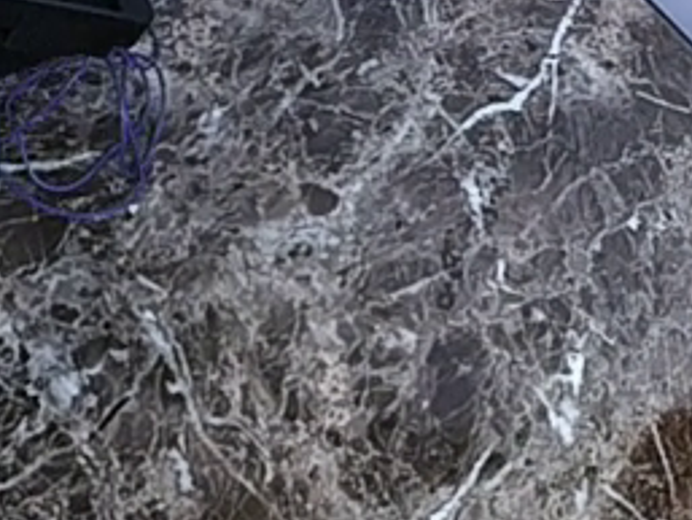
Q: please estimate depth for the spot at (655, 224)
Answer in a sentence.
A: The range from the camera to the spot at (655, 224) is 18.1 in.
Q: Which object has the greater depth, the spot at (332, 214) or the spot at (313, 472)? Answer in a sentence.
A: Between the spot at (332, 214) and the spot at (313, 472), the more distant from the lens is the spot at (332, 214).
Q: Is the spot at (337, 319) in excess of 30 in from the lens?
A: No
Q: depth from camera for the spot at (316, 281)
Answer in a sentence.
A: Seen from the camera, the spot at (316, 281) lies at a depth of 14.4 in.
